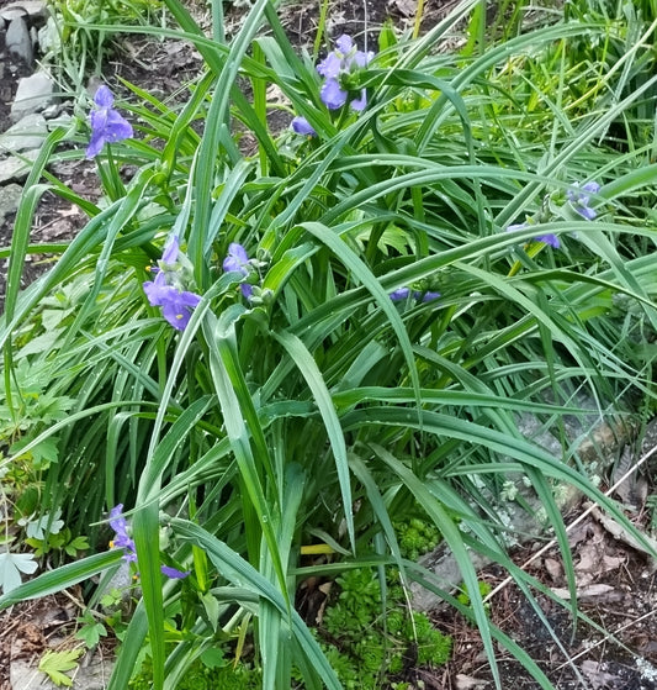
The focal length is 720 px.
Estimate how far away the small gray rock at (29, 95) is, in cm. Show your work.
Edge pixels: (46, 70), (14, 121)
Physical size: about 23.9 cm
Apparent size = sqrt((46 - 14)^2 + (121 - 70)^2) = 60 px
Depth = focal length * physical size / apparent size = 720 * 23.9 / 60 = 286.8 cm
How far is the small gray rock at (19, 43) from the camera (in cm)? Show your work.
Edge pixels: (14, 18), (29, 65)
Physical size: about 20.9 cm
Apparent size = sqrt((29 - 14)^2 + (65 - 18)^2) = 49 px
Depth = focal length * physical size / apparent size = 720 * 20.9 / 49 = 307.1 cm
